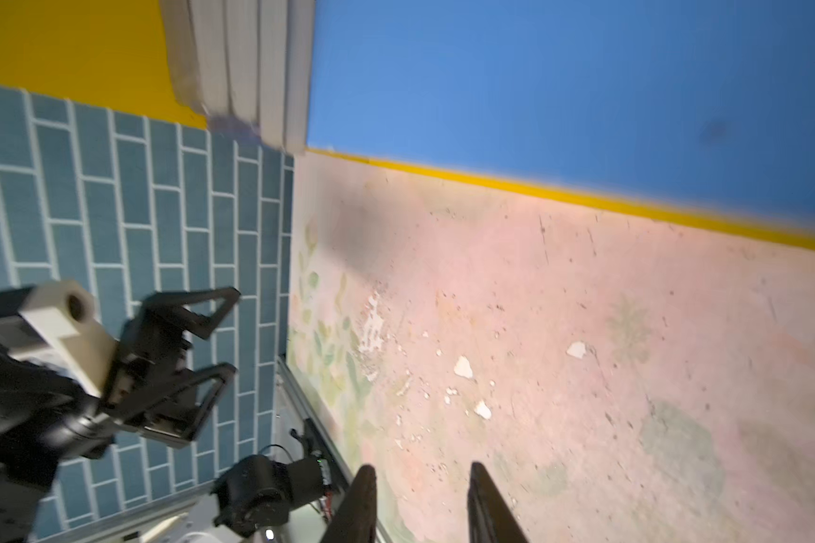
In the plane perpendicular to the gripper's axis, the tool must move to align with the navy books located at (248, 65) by 5.9 centimetres to the left and 10.6 centimetres up.
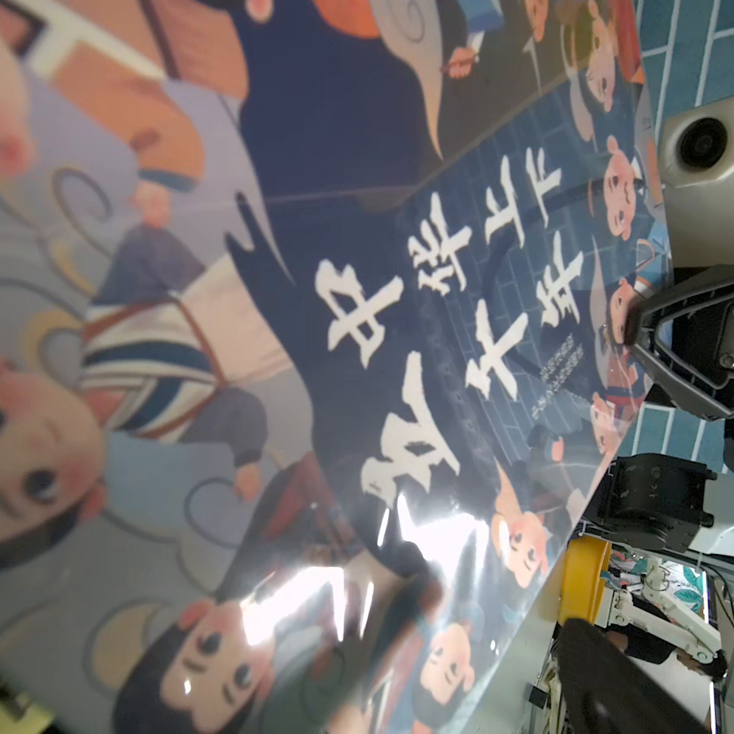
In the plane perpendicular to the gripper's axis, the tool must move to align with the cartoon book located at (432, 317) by 1.5 centimetres to the right and 6.3 centimetres up.
